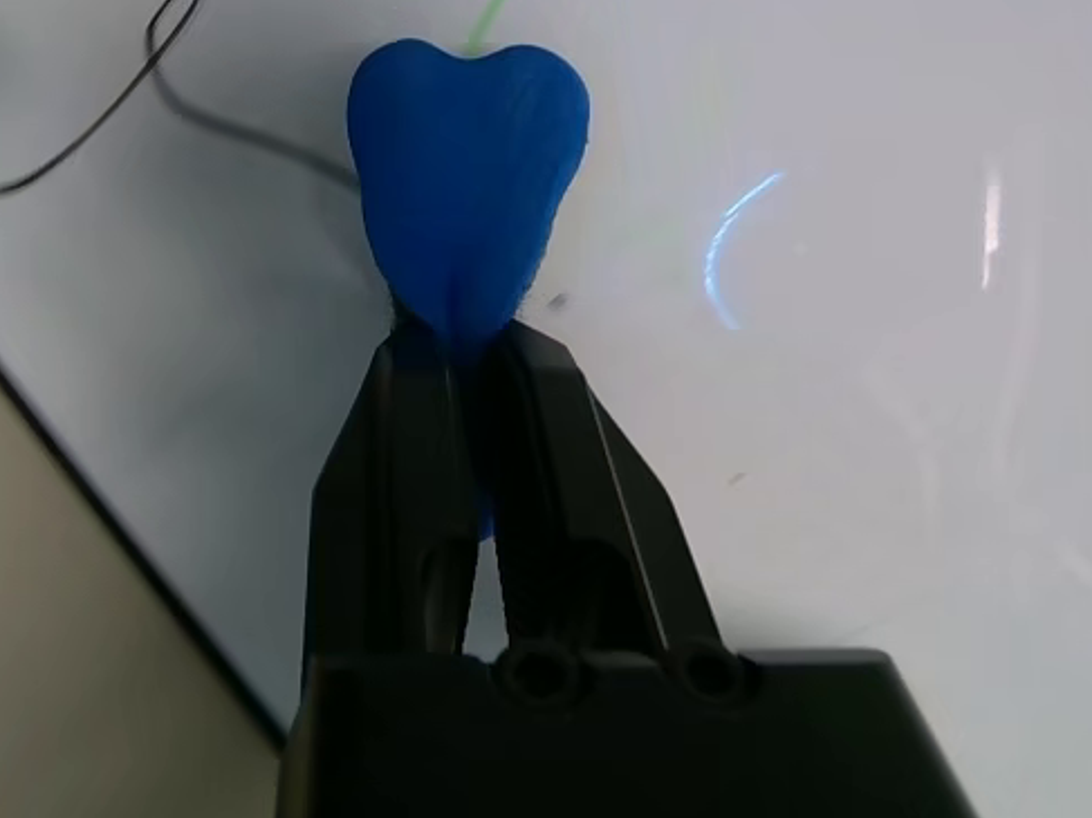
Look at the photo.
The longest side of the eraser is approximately 4 centimeters.
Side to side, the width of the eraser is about 3 centimeters.
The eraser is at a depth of 12 centimeters.
